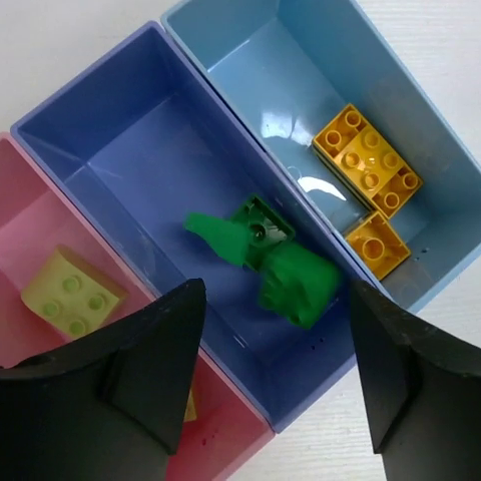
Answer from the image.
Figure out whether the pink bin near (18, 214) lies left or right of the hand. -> Left, judging by the image.
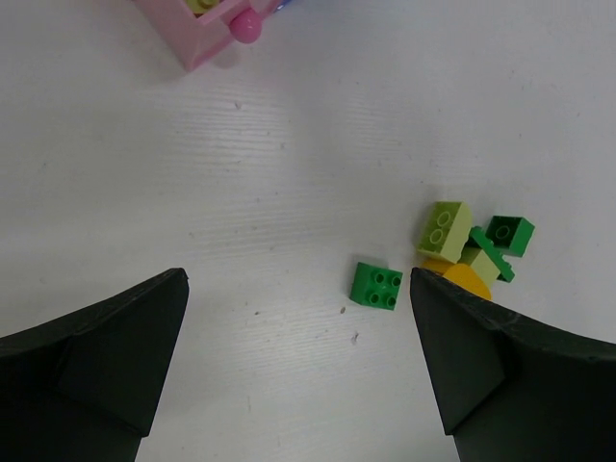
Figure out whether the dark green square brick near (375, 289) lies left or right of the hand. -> Right, judging by the image.
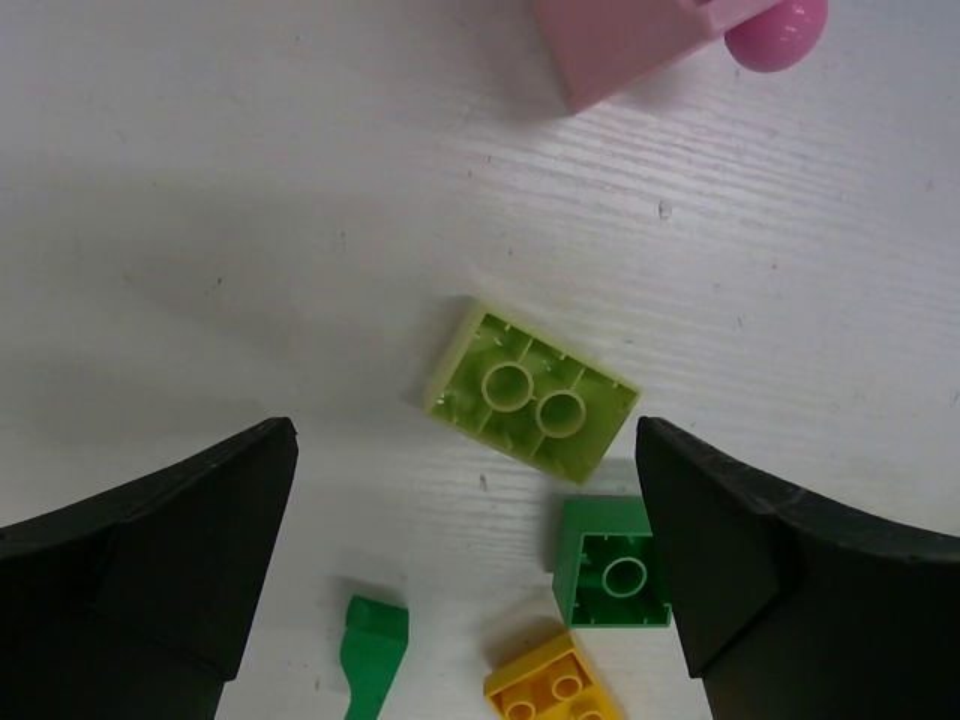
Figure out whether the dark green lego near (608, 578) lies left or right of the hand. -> Right, judging by the image.
